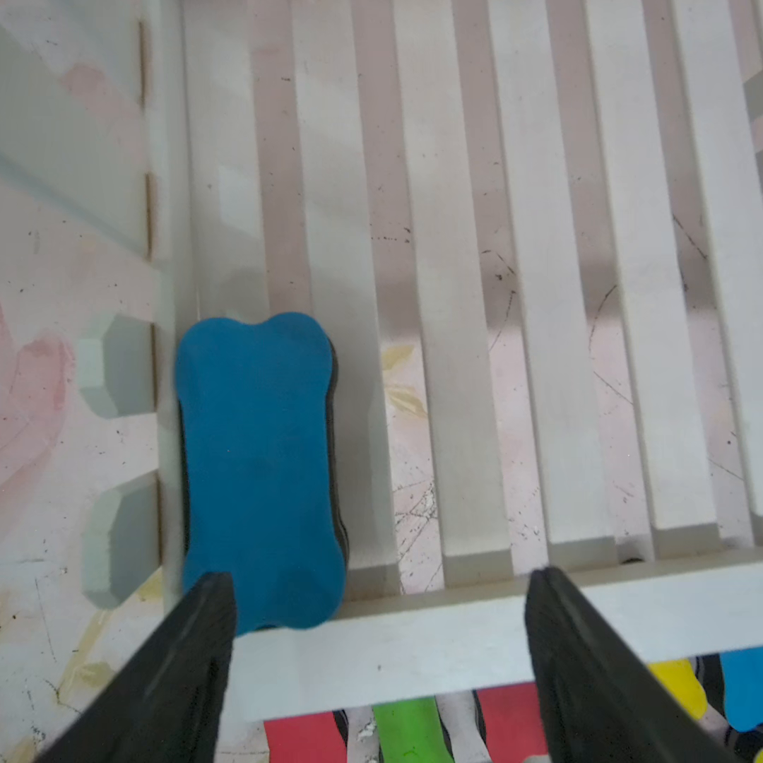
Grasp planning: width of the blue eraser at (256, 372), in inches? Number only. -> 1.3
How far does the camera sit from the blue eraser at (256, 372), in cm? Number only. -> 11.7
